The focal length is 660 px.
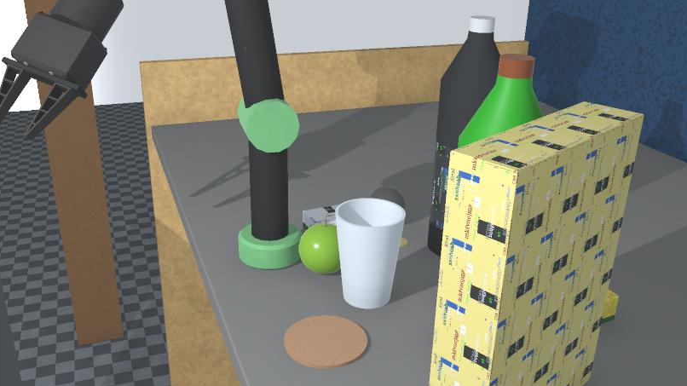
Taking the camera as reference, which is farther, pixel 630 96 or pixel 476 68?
pixel 630 96

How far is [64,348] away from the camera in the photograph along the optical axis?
7.238 feet

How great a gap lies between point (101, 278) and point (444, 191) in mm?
1617

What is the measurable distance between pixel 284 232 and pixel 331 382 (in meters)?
0.25

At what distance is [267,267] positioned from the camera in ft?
2.76

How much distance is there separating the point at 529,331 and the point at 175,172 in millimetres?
781

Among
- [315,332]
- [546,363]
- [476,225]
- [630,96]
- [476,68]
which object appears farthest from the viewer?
[630,96]

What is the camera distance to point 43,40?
28.91 inches

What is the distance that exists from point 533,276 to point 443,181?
36.9 cm

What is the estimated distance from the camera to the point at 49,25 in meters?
0.74

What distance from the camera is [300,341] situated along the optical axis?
0.70 m

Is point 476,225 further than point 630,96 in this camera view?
No

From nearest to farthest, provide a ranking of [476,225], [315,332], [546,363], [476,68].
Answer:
[476,225] < [546,363] < [315,332] < [476,68]

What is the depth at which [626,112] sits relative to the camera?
557 mm

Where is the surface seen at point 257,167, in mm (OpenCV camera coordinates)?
(-105, -31, 808)

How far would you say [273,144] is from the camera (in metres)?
0.78

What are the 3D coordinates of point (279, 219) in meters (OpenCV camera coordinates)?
(-0.082, 0.034, 0.838)

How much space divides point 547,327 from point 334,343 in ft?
0.79

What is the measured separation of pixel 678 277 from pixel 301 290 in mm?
484

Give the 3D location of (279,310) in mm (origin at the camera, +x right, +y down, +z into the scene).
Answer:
(-73, 136, 762)

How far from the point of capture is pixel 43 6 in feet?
5.88

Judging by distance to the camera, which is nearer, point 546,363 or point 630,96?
point 546,363

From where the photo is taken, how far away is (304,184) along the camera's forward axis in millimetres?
1111
